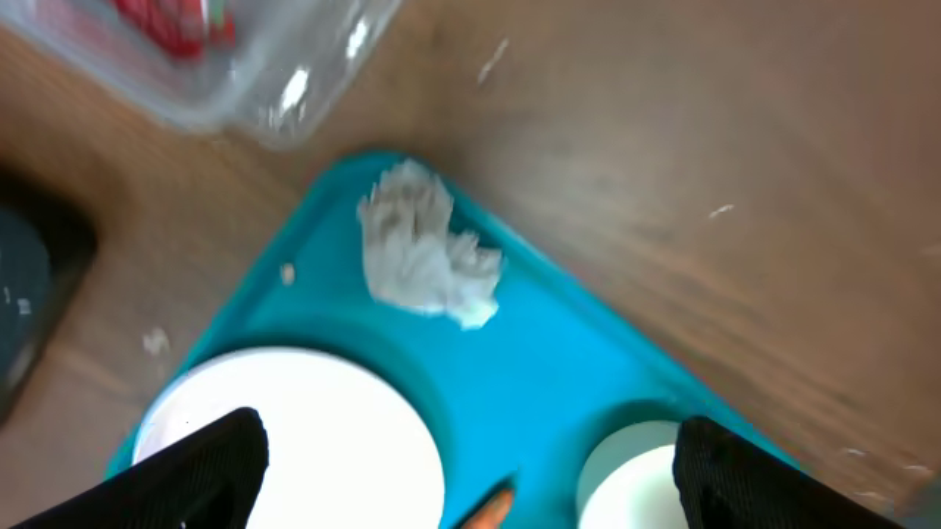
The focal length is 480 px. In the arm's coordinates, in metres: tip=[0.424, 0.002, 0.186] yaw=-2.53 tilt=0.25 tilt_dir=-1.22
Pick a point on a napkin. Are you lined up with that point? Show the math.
Napkin: pixel (427, 257)
Where the gripper would land: (449, 264)
Error right in the picture ≈ -0.012 m
Error up in the picture ≈ 0.004 m
Picture right, in the arm's axes = (cos(yaw), sin(yaw)) = (cos(-2.53), sin(-2.53)) = (-0.819, -0.574)
Picture up, in the arm's axes = (-sin(yaw), cos(yaw)) = (0.574, -0.819)
Move = error right × picture right + error up × picture up = -0.012 × (-0.819, -0.574) + 0.004 × (0.574, -0.819) = (0.012, 0.004) m
Goal = tip + move = (0.424, 0.002) + (0.012, 0.004) = (0.436, 0.006) m
Distance to move = √(0.012² + 0.004²) = 0.013 m
Lined up (within 0.02 m)? 0.013 < 0.02, so yes
